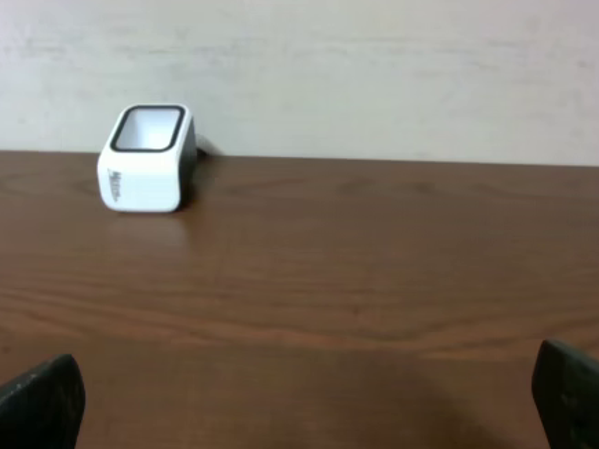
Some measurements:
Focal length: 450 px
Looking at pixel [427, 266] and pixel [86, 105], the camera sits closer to pixel [427, 266].
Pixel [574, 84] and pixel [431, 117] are 171 mm apart.
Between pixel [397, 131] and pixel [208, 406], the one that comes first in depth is pixel [208, 406].
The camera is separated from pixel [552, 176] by 558 mm.
